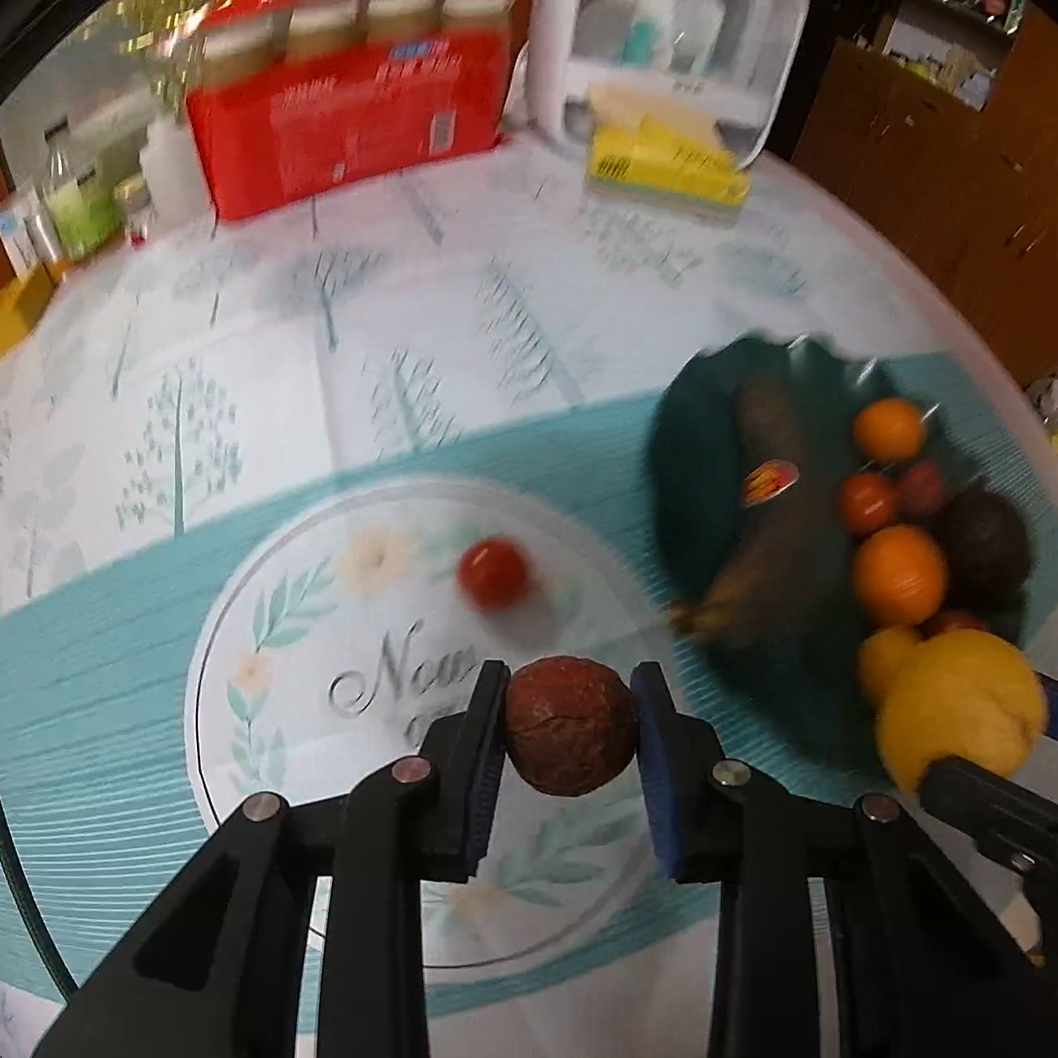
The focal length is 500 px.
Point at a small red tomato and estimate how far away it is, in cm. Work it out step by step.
Location: (493, 572)
Edges: (481, 539), (508, 608)
Size in the image = √((508 - 481)² + (608 - 539)²) = 74 px
True size ≈ 2.7 cm
Distance from the camera = focal length × true size / size in the image = 500 × 2.7 / 74 = 18.2 cm
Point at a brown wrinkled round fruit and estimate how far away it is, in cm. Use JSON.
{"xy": [570, 725], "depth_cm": 9.8}
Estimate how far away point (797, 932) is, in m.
0.044
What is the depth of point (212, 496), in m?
0.198
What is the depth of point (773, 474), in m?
0.192
